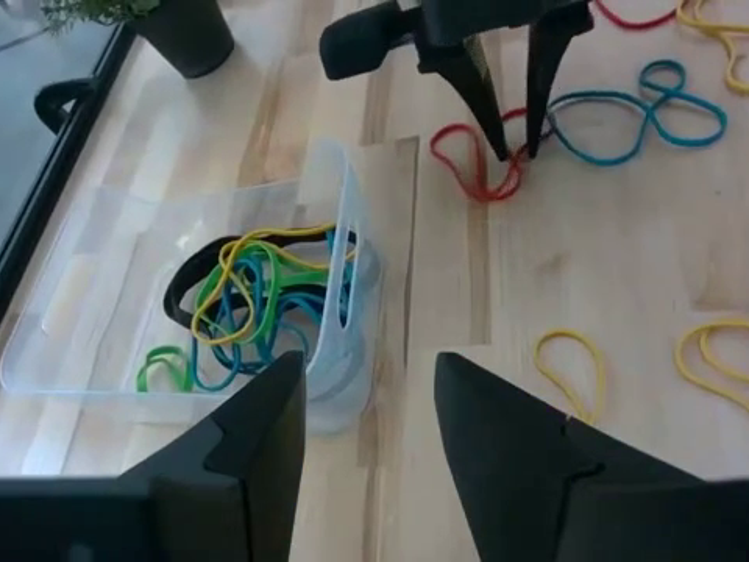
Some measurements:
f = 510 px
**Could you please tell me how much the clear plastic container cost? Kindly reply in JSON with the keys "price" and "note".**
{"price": null, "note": "The price of the clear plastic container can't be told from the photo."}

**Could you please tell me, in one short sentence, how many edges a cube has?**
A cube has twelve edges.

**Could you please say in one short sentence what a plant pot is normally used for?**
A plant pot is normally used to hold soil and grow a plant in.

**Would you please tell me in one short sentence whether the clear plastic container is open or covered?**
The clear plastic container is open at the top.

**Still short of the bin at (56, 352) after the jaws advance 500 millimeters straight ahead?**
Nope.

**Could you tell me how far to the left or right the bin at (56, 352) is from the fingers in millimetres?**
Left 218 millimeters.

